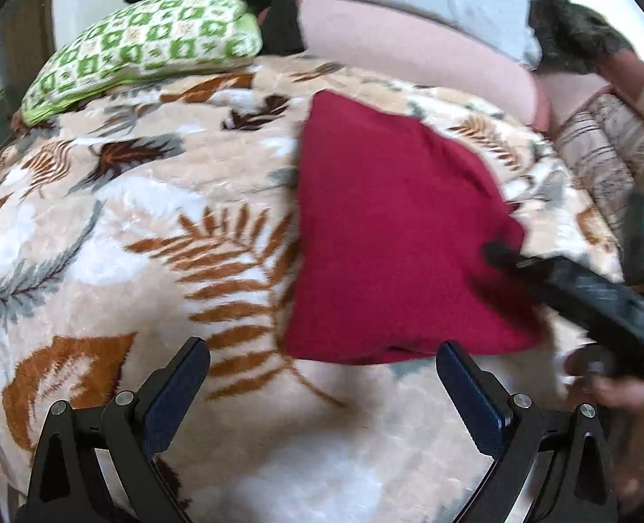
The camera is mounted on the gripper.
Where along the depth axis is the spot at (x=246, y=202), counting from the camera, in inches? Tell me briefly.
The spot at (x=246, y=202) sits 9.4 inches from the camera.

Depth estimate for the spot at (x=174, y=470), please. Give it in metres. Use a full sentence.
The spot at (x=174, y=470) appears at a camera distance of 0.108 metres.

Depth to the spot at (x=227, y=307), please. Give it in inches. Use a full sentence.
The range from the camera to the spot at (x=227, y=307) is 7.1 inches.

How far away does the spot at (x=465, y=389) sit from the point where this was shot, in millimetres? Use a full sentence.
The z-distance from the camera to the spot at (x=465, y=389) is 83 millimetres.

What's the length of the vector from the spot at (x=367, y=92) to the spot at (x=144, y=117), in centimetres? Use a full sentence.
In the real scene, the spot at (x=367, y=92) and the spot at (x=144, y=117) are separated by 37.3 centimetres, point to point.

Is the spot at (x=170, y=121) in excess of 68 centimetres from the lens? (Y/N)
N

